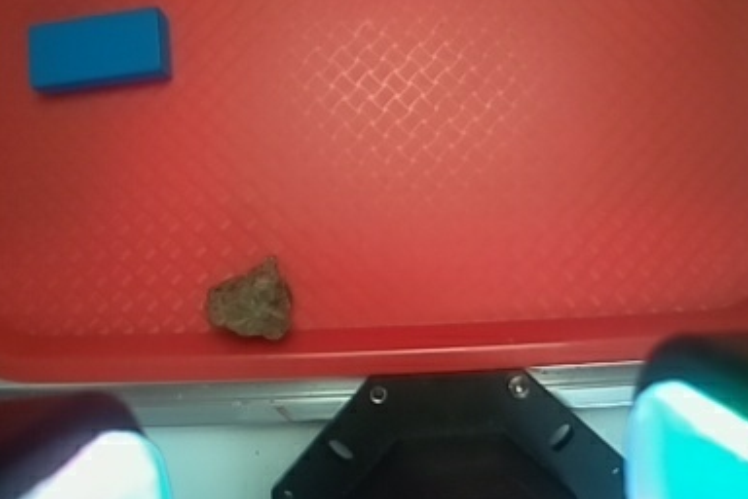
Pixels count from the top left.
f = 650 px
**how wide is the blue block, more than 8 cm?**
No.

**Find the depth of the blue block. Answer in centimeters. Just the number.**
28.9

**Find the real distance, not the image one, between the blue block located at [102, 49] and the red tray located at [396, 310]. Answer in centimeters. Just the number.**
17.9

